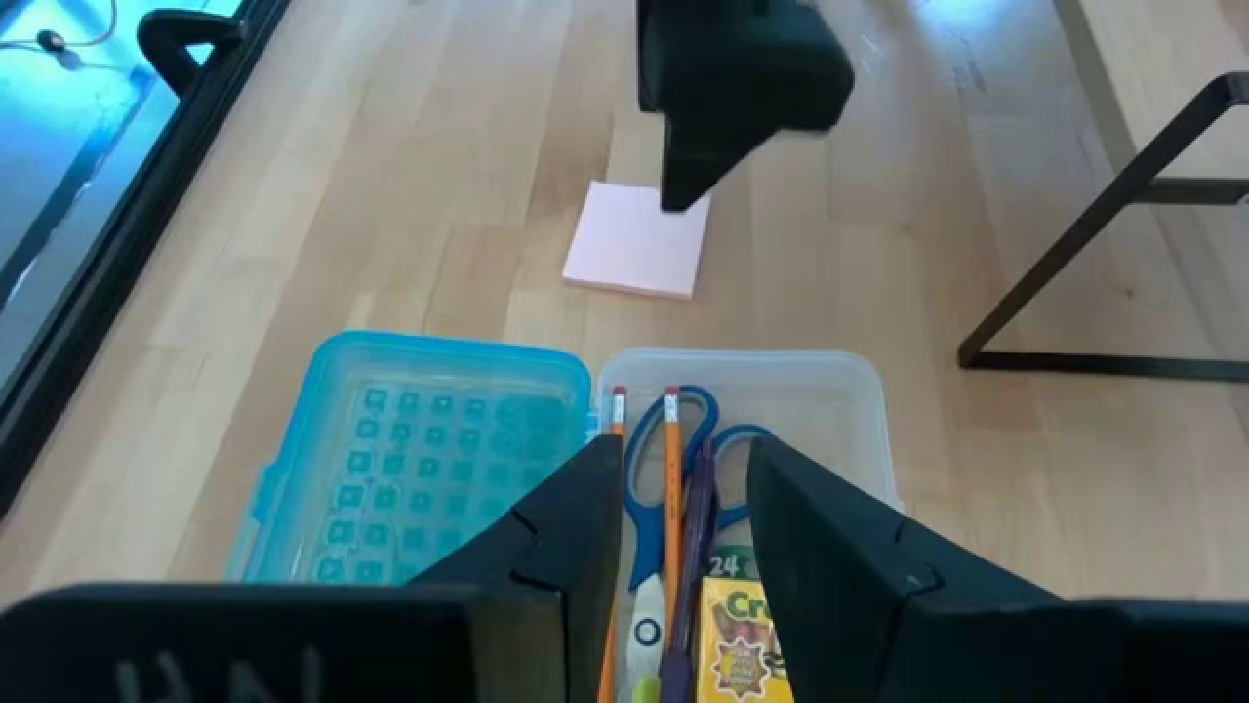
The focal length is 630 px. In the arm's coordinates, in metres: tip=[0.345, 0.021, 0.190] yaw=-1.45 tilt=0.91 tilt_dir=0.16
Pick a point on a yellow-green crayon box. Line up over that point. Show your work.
Yellow-green crayon box: at (744, 674)
Where the gripper would land: (679, 630)
Offset right in the image ≈ 0.024 m
Offset up in the image ≈ -0.016 m
Image right, in the arm's axes = (cos(yaw), sin(yaw)) = (cos(-1.45), sin(-1.45)) = (0.121, -0.993)
Image up, in the arm's axes = (-sin(yaw), cos(yaw)) = (0.993, 0.121)
Move = offset right * image right + offset up * image up = 0.024 * (0.121, -0.993) + (-0.016) * (0.993, 0.121) = (-0.013, -0.026) m
Target = tip + move = (0.345, 0.021) + (-0.013, -0.026) = (0.332, -0.005) m
Distance to move = sqrt((-0.013)^2 + (-0.026)^2) = 0.029 m
Lined up before moving (within 0.02 m)? 0.029 >= 0.02, so no
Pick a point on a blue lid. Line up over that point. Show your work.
Blue lid: at (436, 420)
Where the gripper would land: (679, 630)
Offset right in the image ≈ -0.119 m
Offset up in the image ≈ 0.103 m
Image right, in the arm's axes = (cos(yaw), sin(yaw)) = (cos(-1.45), sin(-1.45)) = (0.121, -0.993)
Image up, in the arm's axes = (-sin(yaw), cos(yaw)) = (0.993, 0.121)
Move = offset right * image right + offset up * image up = -0.119 * (0.121, -0.993) + 0.103 * (0.993, 0.121) = (0.088, 0.131) m
Target = tip + move = (0.345, 0.021) + (0.088, 0.131) = (0.433, 0.152) m
Distance to move = sqrt(0.088^2 + 0.131^2) = 0.158 m
Lined up before moving (within 0.02 m)? 0.158 >= 0.02, so no
